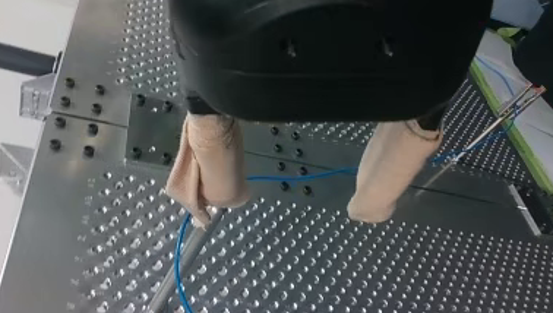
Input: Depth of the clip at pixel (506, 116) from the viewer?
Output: 0.660 m
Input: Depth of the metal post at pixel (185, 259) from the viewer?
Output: 0.297 m
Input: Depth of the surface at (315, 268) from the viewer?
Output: 0.461 m
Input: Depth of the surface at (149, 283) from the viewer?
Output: 0.375 m
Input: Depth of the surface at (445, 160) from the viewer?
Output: 0.715 m
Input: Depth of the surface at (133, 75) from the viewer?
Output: 0.531 m
